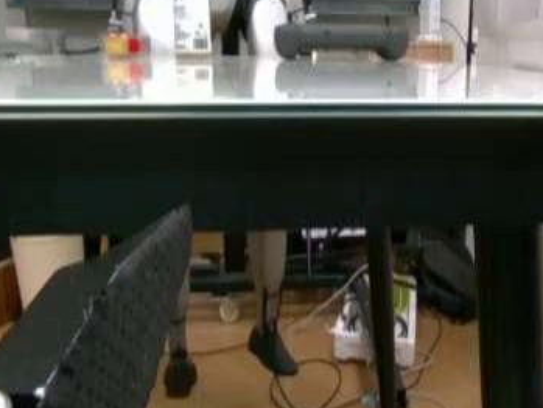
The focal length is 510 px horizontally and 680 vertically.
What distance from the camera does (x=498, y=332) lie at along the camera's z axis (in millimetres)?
317

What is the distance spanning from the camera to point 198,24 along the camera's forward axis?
0.784 metres

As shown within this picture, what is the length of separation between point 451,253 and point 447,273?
100 mm

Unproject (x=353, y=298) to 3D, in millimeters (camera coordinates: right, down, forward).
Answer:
(314, 268, 1873)

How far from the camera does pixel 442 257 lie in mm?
1912

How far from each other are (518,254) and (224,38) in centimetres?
94.2

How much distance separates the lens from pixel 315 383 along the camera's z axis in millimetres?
1596

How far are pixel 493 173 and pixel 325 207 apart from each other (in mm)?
82

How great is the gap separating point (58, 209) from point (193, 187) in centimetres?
6.2

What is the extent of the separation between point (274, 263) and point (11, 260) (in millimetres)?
1248

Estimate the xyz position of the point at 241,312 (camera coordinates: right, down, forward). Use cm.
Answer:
(-10.8, 31.6, 198.8)

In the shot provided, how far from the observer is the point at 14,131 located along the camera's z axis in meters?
0.236

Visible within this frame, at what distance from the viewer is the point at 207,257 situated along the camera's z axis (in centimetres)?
215.9

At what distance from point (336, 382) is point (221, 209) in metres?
1.428

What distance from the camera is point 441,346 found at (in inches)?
67.67

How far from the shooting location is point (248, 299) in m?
1.975

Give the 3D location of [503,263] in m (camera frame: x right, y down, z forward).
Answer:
(0.148, 0.029, 0.301)

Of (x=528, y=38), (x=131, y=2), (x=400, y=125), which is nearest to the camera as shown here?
(x=400, y=125)

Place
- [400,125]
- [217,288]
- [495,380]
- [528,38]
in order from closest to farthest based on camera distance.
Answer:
[400,125] < [495,380] < [528,38] < [217,288]

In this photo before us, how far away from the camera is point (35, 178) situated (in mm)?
243

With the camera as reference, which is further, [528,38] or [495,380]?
[528,38]

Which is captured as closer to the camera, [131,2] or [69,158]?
[69,158]

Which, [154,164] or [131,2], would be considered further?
[131,2]
